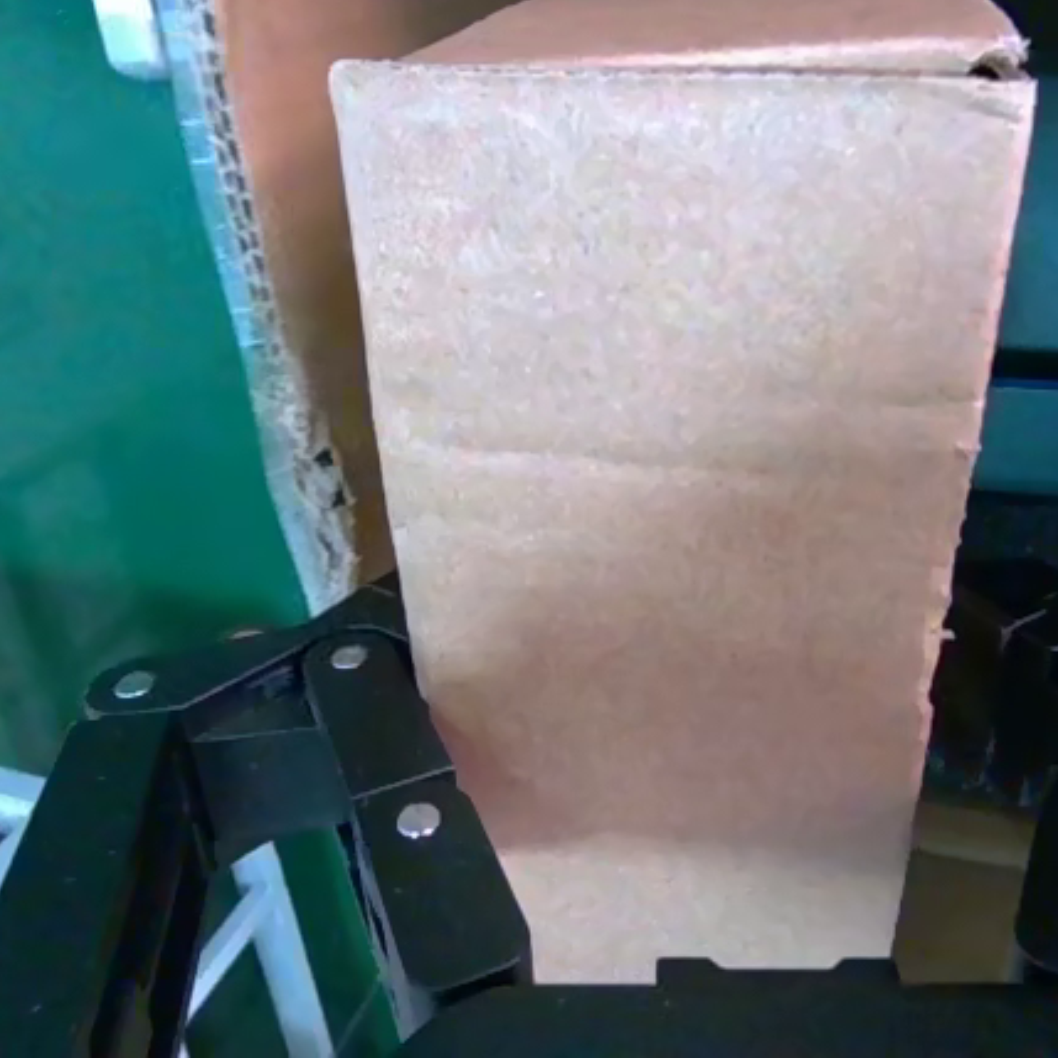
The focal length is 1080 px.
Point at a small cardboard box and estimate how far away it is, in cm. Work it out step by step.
Location: (681, 442)
Opposite edges: (388, 499), (980, 445)
Size in the image = √((980 - 388)² + (499 - 445)²) = 594 px
Actual size ≈ 5.7 cm
Depth = focal length · actual size / size in the image = 1080 · 5.7 / 594 = 10.4 cm
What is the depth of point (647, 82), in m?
0.086
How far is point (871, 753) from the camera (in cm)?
11.7
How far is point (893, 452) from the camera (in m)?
0.099
